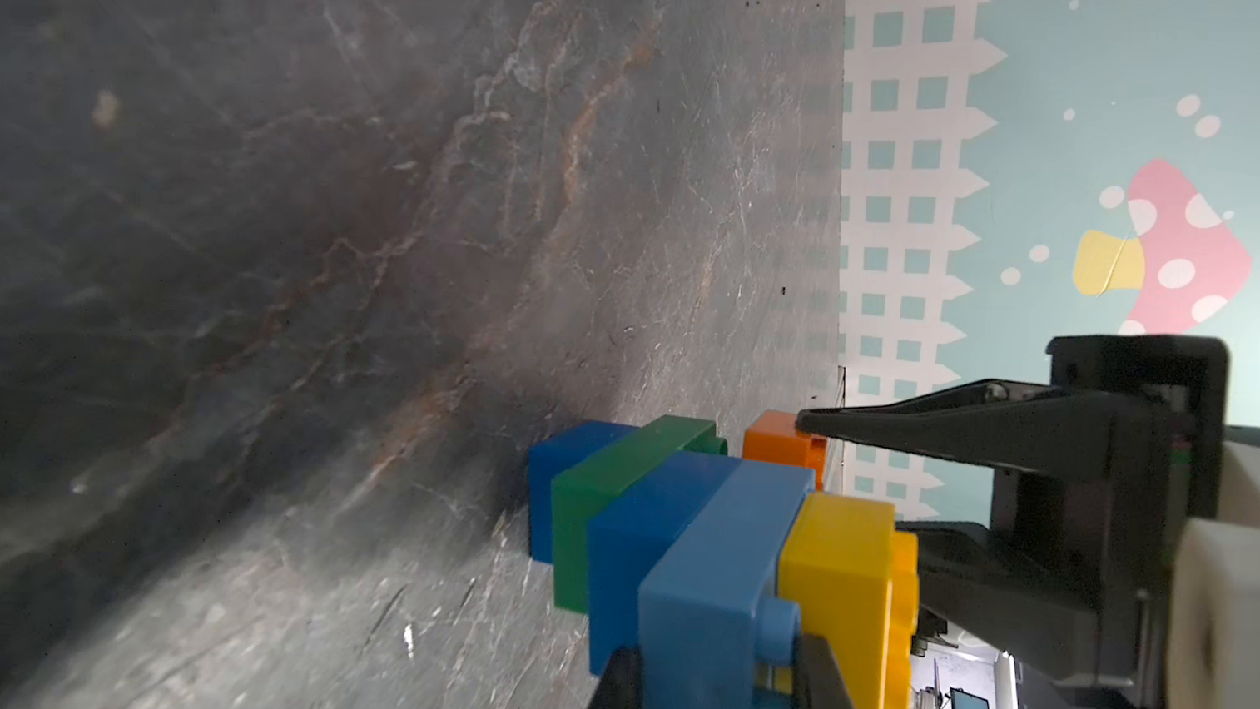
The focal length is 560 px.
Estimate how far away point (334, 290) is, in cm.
9.9
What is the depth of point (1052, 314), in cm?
66.5
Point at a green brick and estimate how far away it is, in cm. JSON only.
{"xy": [594, 482], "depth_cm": 13.3}
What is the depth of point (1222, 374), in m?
0.139
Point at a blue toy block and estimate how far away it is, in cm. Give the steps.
Location: (716, 621)
Opposite edges: (639, 615), (796, 632)
Size in the image = sqrt((796 - 639)^2 + (632 - 615)^2) = 158 px
Real size: about 2.4 cm
Depth = focal length * real size / size in the image = 560 * 2.4 / 158 = 8.5 cm
